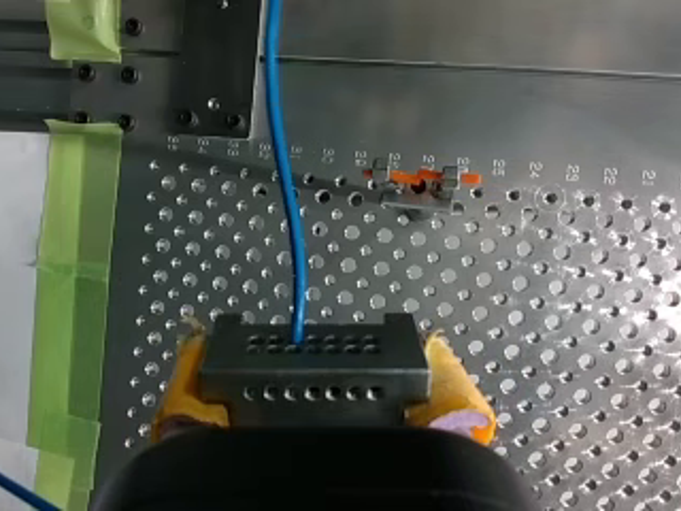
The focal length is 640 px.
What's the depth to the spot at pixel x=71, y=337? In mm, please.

413 mm

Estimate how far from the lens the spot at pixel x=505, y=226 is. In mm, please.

380 mm

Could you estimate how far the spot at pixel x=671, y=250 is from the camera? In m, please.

0.37 m

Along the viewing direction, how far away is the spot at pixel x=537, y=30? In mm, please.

375 mm

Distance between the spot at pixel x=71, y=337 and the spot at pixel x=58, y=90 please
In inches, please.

6 in

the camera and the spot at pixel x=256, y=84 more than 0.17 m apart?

yes

